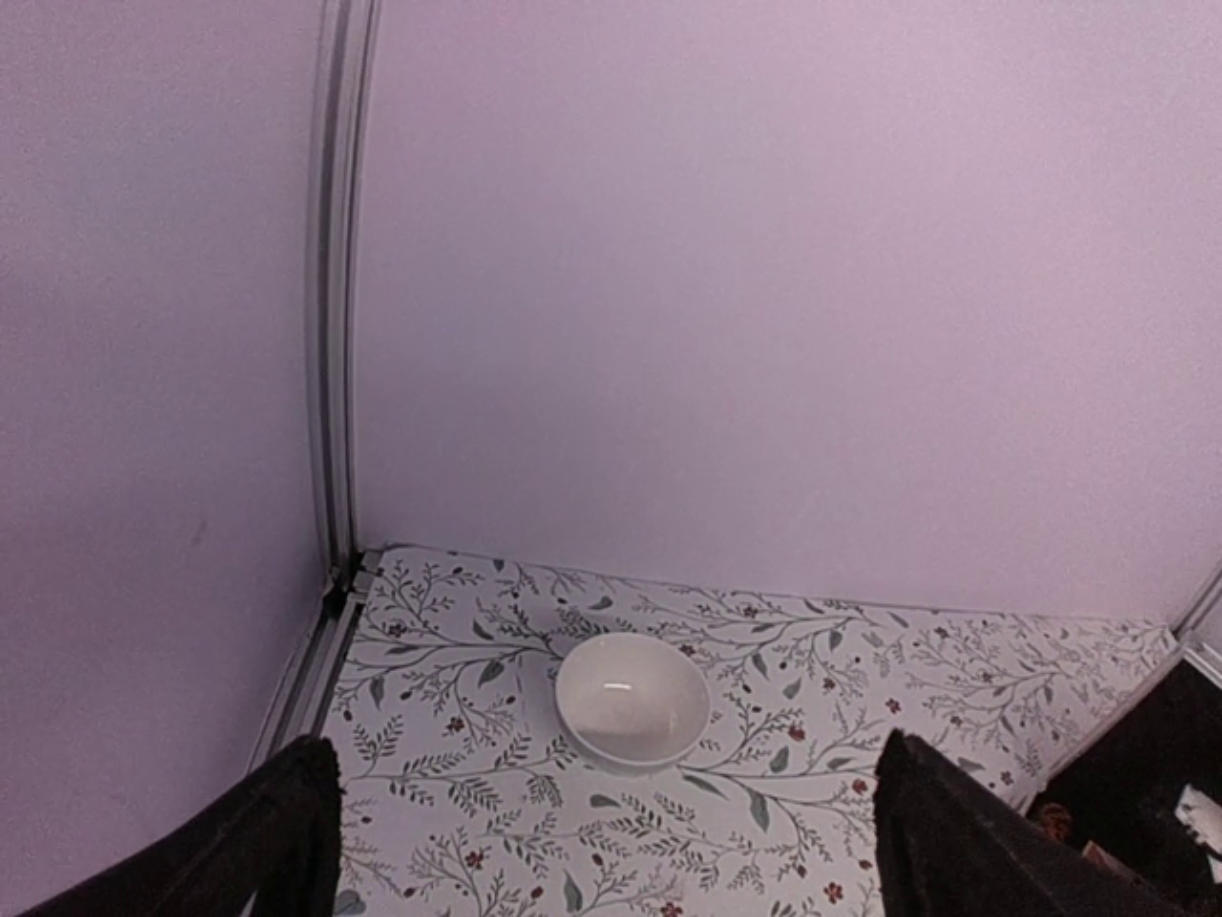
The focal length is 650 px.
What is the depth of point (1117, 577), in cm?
67.1
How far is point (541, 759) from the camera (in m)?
0.455
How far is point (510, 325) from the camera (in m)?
0.504
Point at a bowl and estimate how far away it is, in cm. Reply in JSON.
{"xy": [634, 705], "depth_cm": 48.5}
